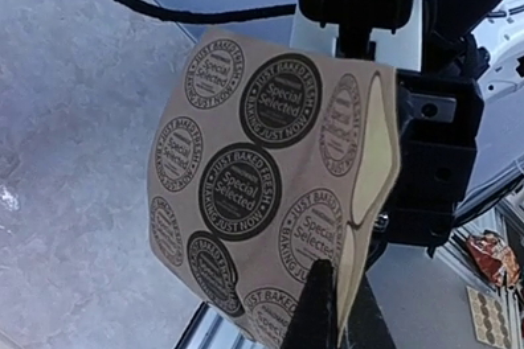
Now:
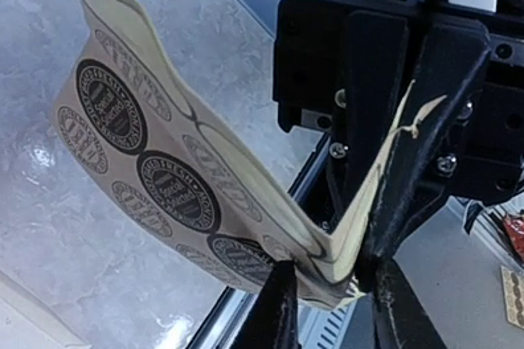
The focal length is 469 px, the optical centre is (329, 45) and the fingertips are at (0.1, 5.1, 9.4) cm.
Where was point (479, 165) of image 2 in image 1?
[412, 216]
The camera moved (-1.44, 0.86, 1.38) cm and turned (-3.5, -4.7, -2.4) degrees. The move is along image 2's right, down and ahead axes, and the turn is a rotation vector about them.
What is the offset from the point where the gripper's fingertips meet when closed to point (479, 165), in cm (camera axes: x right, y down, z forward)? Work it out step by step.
In image 1: (412, 216)
Lens distortion: too large to triangulate
Depth: about 15.7 cm
Right of the camera: about 5.3 cm
Down from the camera: about 4.3 cm
Offset = (right, down, depth) - fingertips = (5.3, 4.3, 15.7) - (0.1, 5.1, 9.4) = (5.2, -0.8, 6.3) cm
Between the fingers? no
